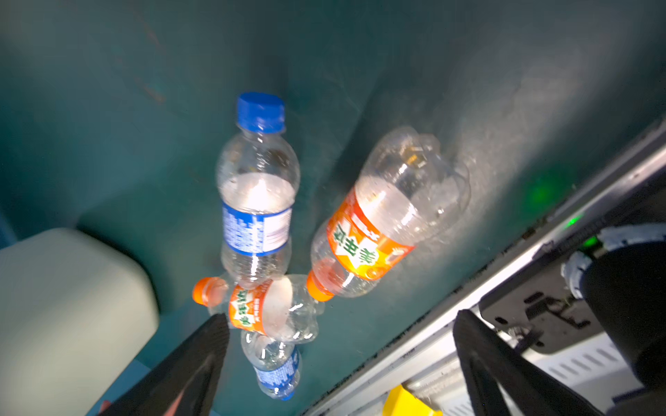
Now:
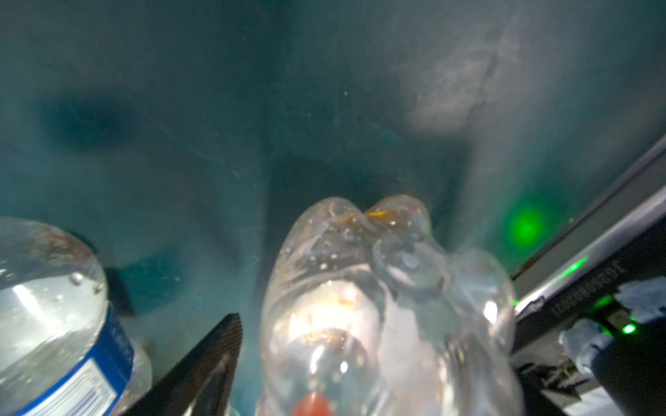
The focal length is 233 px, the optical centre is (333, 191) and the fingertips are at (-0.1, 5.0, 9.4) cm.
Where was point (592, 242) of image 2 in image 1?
[588, 202]
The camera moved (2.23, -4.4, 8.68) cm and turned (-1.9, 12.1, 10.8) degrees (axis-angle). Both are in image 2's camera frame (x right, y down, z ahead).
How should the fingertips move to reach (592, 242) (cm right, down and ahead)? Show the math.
Match in image 1: (588, 202)
Lens distortion: small
Without the rotation = (588, 202) rotated by (1.9, -12.1, -10.8) degrees = (497, 157)
Disparity in x = 497 - 592 = -95 px
Pixels from centre = 497 - 333 = 164 px
Depth = (focal length * move right - pixels from centre * move ahead) / disparity = (233 * 2.23 - 164 * 8.68) / (-95) = (519.59 - 1423.52) / (-95) = -903.93 / (-95) = 9.5 cm
Right of the camera = (x - centre x) * depth / focal length = (592 - 333) * 9.5 / 233 = 10.6 cm
Down from the camera = (y - centre y) * depth / focal length = (242 - 191) * 9.5 / 233 = 2.1 cm
From the fingertips = (right, down, depth) - fingertips = (10.6, 2.1, 9.5) - (-0.1, 5.0, 9.4) = (10.7, -2.9, 0.1) cm
If I closed now, would that point be between the fingertips? no
